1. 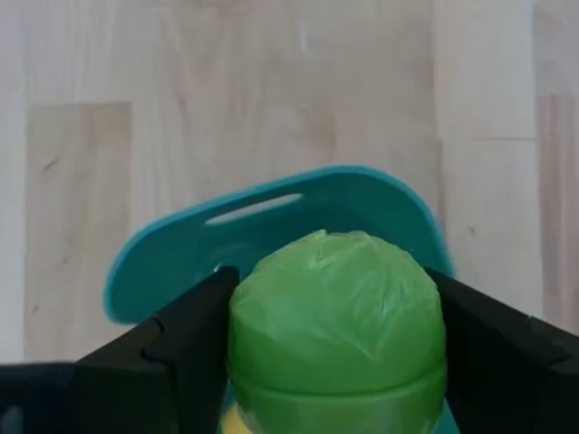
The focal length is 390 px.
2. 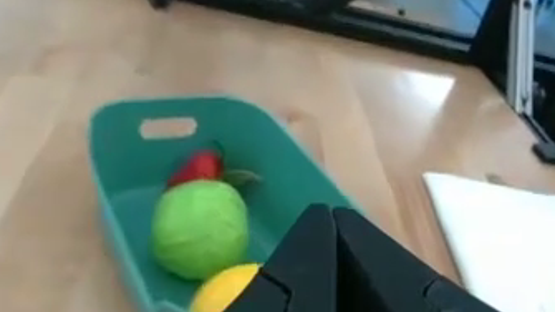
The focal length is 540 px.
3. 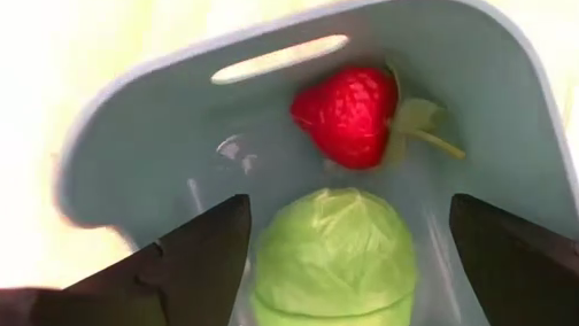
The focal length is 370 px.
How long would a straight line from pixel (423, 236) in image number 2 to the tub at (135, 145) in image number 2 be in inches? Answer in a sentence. The distance from pixel (423, 236) in image number 2 to the tub at (135, 145) in image number 2 is 7.5 in.
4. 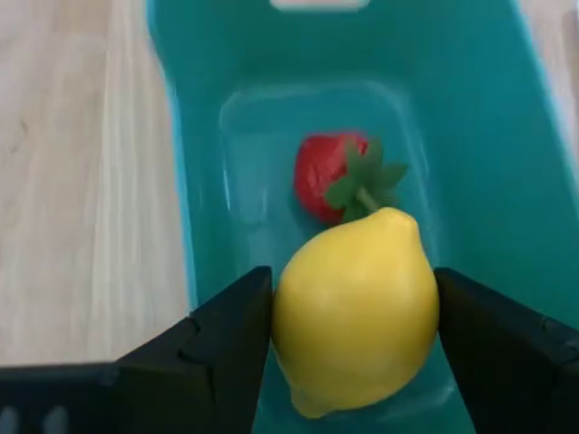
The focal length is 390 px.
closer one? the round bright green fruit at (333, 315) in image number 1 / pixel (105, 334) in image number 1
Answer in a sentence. Comparing how far the round bright green fruit at (333, 315) in image number 1 and pixel (105, 334) in image number 1 are from the camera, the nearer is the round bright green fruit at (333, 315) in image number 1.
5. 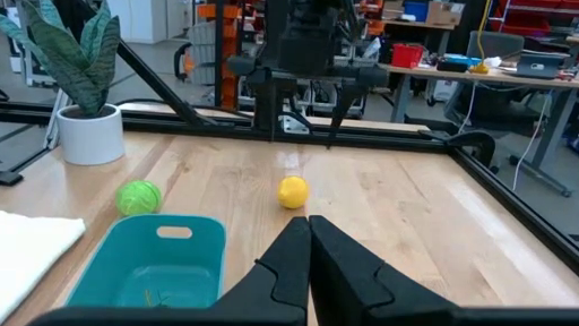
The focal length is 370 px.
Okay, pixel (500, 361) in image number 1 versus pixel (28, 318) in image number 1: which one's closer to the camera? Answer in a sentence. Checking pixel (500, 361) in image number 1 against pixel (28, 318) in image number 1, the one with less depth is pixel (500, 361) in image number 1.
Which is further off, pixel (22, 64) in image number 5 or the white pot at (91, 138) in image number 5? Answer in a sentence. Of the pair pixel (22, 64) in image number 5 and the white pot at (91, 138) in image number 5, the one farther out is pixel (22, 64) in image number 5.
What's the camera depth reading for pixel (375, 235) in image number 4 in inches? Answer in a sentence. The camera is separated from pixel (375, 235) in image number 4 by 3.5 in.
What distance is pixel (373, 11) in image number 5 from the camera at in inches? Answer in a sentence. Pixel (373, 11) in image number 5 appears at a camera distance of 87.1 in.
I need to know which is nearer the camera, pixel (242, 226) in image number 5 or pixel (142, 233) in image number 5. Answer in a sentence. When pixel (242, 226) in image number 5 and pixel (142, 233) in image number 5 are compared by distance to the camera, the closer is pixel (142, 233) in image number 5.
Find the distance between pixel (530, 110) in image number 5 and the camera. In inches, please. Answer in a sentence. The range from the camera to pixel (530, 110) in image number 5 is 117.6 in.
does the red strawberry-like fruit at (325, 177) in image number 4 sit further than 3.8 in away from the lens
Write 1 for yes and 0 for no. 1
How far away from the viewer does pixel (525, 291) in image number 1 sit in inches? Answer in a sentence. In camera coordinates, pixel (525, 291) in image number 1 has a depth of 6.7 in.
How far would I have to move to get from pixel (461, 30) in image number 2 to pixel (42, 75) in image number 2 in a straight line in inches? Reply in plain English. Straight-line distance, pixel (461, 30) in image number 2 to pixel (42, 75) in image number 2: 21.6 in.
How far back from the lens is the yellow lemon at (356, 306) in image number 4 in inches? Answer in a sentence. The yellow lemon at (356, 306) in image number 4 sits 3.2 in from the camera.
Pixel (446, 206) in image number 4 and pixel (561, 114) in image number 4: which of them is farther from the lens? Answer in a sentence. Of the two, pixel (446, 206) in image number 4 and pixel (561, 114) in image number 4, the farther is pixel (561, 114) in image number 4.
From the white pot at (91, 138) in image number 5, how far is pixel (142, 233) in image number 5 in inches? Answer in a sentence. Measured in 3D, the distance from the white pot at (91, 138) in image number 5 to pixel (142, 233) in image number 5 is 10.8 in.
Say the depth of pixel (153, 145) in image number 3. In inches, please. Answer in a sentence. Along the camera's viewing axis, pixel (153, 145) in image number 3 is 4.0 in out.
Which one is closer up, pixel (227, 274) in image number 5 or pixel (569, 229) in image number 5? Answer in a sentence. Between pixel (227, 274) in image number 5 and pixel (569, 229) in image number 5, the lens is nearest to pixel (227, 274) in image number 5.
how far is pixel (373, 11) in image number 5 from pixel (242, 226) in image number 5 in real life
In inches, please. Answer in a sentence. The real-world distance between pixel (242, 226) in image number 5 and pixel (373, 11) in image number 5 is approximately 82.2 in.
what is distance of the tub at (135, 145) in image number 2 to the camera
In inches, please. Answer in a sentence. The tub at (135, 145) in image number 2 appears at a camera distance of 12.0 in.
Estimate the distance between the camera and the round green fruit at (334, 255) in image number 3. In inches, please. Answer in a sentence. From where the picture was taken, the round green fruit at (334, 255) in image number 3 is about 3.7 in away.
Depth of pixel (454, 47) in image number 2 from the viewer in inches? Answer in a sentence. Pixel (454, 47) in image number 2 sits 26.1 in from the camera.
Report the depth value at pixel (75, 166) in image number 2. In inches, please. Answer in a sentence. Pixel (75, 166) in image number 2 appears at a camera distance of 12.9 in.
